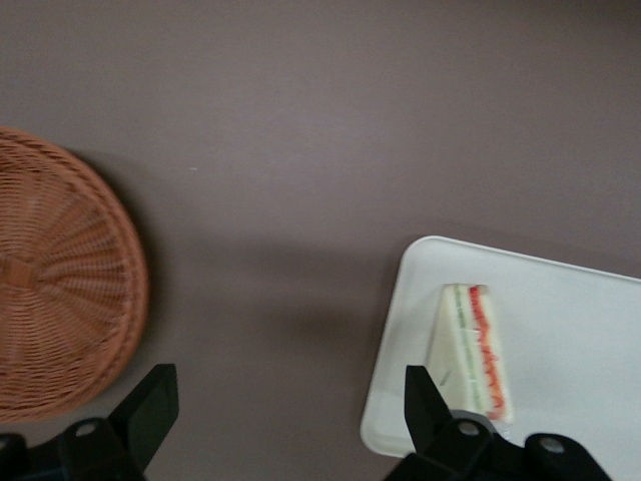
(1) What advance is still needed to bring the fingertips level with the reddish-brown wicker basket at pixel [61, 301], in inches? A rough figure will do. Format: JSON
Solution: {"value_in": 10}
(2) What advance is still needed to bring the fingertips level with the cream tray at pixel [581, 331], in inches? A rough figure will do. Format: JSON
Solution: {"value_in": 11}
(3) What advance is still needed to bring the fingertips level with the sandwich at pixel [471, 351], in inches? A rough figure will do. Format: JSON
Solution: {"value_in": 8}
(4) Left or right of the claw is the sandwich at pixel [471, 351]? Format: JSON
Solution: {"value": "right"}
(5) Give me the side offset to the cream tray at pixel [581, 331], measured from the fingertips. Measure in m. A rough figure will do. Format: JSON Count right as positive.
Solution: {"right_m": 0.31}
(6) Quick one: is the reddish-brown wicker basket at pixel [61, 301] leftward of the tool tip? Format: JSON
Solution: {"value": true}
